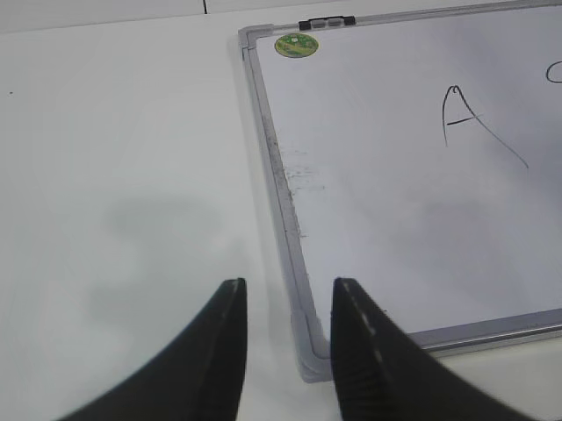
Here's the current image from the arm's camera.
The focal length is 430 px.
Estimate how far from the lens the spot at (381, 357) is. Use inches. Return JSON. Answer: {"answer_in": 3.1}
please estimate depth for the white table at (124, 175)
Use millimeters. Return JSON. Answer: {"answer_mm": 417}
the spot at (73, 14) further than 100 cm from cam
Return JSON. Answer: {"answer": false}
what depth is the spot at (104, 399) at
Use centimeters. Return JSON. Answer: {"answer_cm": 6.6}
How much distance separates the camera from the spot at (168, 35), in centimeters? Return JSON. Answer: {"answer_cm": 56.8}
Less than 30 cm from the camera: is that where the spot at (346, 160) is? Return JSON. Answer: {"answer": false}
